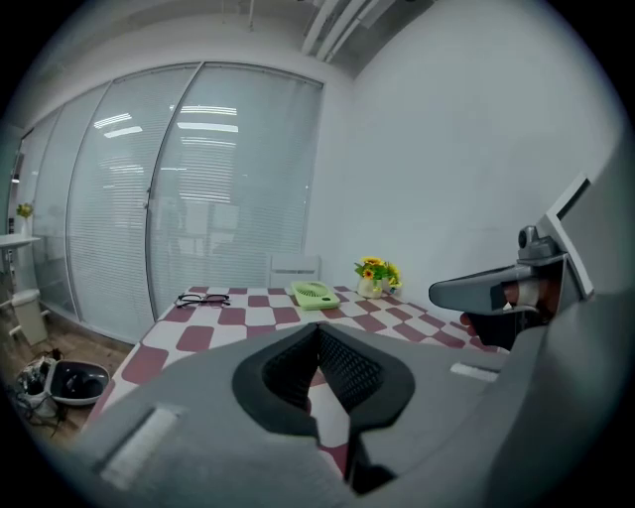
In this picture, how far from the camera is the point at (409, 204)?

It's roughly 56.6 centimetres from the lens.

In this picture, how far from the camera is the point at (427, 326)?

It's roughly 34.5 centimetres from the lens.

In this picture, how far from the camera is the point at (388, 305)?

It's roughly 49.2 centimetres from the lens.

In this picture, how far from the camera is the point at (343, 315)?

It's roughly 40.4 centimetres from the lens.

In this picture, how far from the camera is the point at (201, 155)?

It's roughly 69.1 centimetres from the lens.

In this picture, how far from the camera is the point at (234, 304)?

It's roughly 37.6 centimetres from the lens.

